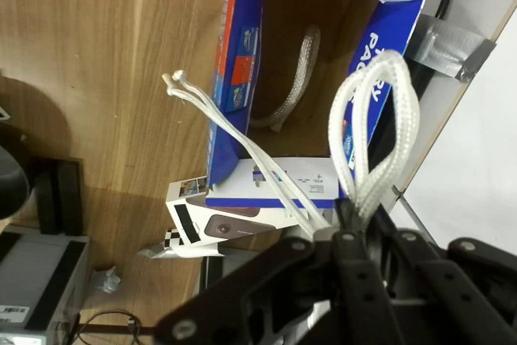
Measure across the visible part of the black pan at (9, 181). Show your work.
Actual size ≈ 13.2 cm
Edge pixels: (10, 127), (10, 215)
Size in pixels = 215 - 127 = 88 px
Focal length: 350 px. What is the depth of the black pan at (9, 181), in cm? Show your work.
Distance from the camera = focal length · actual size / size in pixels = 350 · 13.2 / 88 = 52.5 cm
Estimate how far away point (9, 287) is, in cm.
52.5
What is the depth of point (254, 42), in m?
0.346
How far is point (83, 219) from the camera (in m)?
0.630
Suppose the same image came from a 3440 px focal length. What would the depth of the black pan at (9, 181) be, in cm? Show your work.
Distance from the camera = focal length · actual size / size in pixels = 3440 · 13.2 / 88 = 516.0 cm
